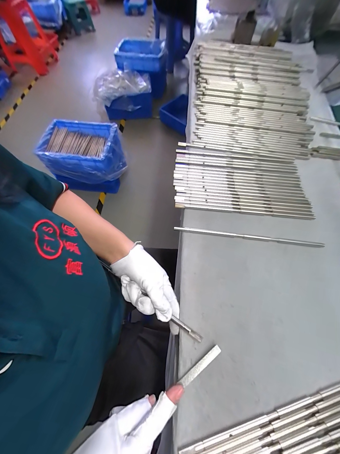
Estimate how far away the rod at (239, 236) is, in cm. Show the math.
Edges: (173, 228), (324, 246)
Real span ≈ 26.5 cm
Span in the image = sqrt((324 - 173)^2 + (246 - 228)^2) = 152 px
Focal length ≈ 180 px
Distance = focal length * real span / span in the image = 180 * 26.5 / 152 = 31.4 cm
